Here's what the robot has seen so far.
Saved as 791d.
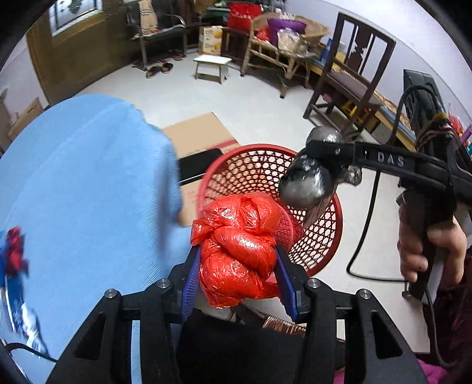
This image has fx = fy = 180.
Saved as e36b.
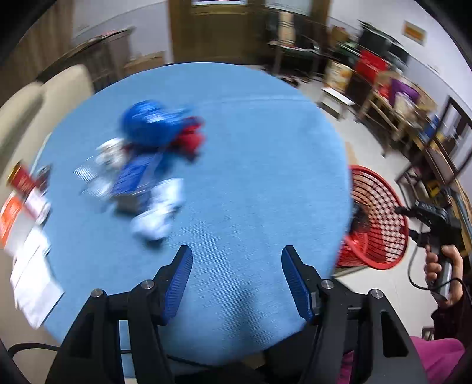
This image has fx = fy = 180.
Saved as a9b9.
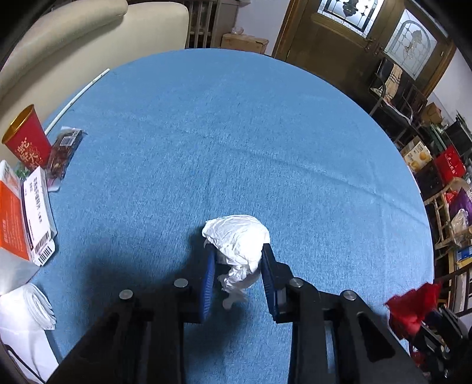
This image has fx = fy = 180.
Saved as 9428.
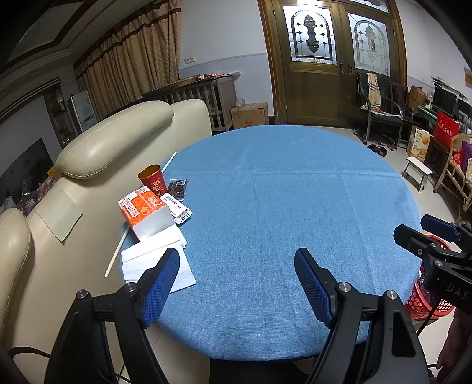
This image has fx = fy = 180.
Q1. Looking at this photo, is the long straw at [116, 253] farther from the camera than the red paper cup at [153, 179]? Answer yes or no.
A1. No.

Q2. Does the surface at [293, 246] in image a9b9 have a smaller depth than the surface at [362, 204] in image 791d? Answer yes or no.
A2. Yes.

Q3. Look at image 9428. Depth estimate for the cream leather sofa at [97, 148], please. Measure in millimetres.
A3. Approx. 374 mm.

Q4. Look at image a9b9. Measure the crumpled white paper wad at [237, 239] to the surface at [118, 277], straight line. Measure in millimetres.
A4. Approx. 107 mm.

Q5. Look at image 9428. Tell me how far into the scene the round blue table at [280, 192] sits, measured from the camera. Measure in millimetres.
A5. Approx. 423 mm.

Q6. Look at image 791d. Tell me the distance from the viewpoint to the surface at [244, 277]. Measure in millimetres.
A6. Approx. 100 mm.

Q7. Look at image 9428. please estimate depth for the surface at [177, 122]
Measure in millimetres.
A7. Approx. 733 mm.

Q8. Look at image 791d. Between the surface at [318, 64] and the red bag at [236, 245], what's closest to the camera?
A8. The red bag at [236, 245].

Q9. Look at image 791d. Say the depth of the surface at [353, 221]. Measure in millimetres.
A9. Approx. 890 mm.

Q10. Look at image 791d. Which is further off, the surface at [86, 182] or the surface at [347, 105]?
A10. The surface at [347, 105].

